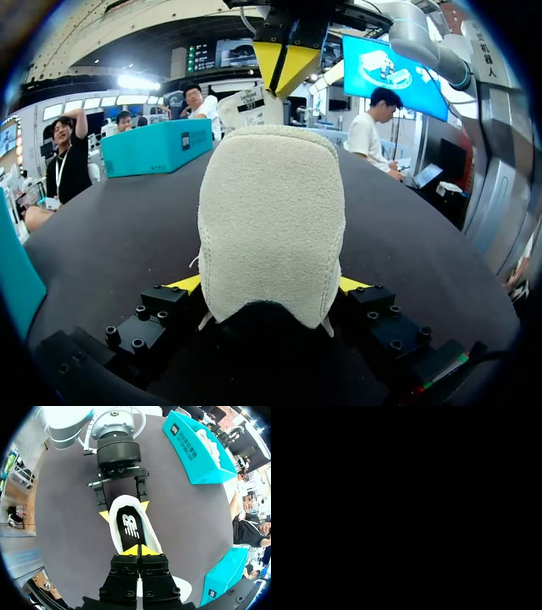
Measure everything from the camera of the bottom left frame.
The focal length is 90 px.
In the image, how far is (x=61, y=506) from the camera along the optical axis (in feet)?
0.742

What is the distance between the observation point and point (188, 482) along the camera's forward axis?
0.307 m

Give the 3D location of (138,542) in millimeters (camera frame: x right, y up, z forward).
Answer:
(7, -80, 205)

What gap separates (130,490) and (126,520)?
0.321 feet

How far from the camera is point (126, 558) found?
81 millimetres

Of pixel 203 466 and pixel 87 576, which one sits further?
pixel 203 466

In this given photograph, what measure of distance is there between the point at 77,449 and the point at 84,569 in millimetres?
437

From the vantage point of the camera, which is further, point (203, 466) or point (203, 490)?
point (203, 490)

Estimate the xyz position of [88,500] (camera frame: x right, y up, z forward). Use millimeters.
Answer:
(-136, 22, 243)

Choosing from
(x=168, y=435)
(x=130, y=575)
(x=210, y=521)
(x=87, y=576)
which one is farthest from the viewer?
(x=168, y=435)

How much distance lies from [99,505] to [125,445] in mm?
127

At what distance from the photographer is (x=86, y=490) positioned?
248mm

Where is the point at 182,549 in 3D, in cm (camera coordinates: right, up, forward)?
(15.1, -13.6, 25.4)

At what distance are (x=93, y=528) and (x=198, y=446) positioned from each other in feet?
1.381

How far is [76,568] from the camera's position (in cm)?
19.7

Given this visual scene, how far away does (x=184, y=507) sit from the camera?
0.931 ft

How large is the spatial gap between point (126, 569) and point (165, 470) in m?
0.320

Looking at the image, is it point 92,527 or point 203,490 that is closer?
point 92,527

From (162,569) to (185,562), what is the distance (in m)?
0.267

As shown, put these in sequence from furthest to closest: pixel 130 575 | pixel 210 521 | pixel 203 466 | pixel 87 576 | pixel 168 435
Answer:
pixel 168 435 > pixel 210 521 > pixel 203 466 > pixel 87 576 > pixel 130 575

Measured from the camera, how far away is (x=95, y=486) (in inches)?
6.81

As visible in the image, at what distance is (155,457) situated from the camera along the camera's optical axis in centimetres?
30.5

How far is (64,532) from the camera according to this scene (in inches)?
8.42
